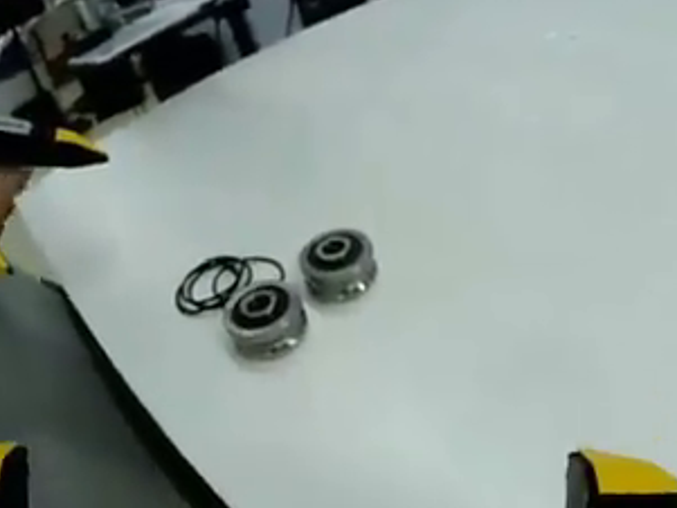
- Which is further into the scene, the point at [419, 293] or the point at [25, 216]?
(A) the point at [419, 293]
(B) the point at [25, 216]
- B
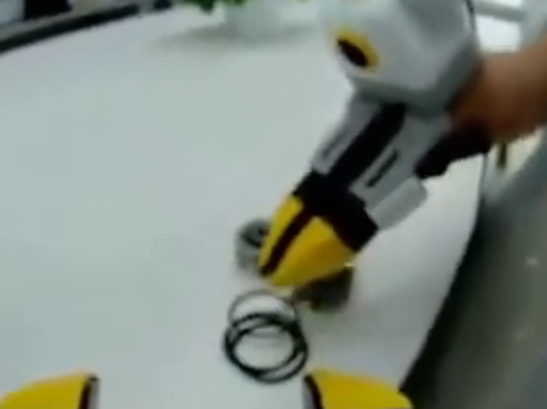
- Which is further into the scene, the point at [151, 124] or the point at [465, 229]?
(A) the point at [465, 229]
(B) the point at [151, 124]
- B
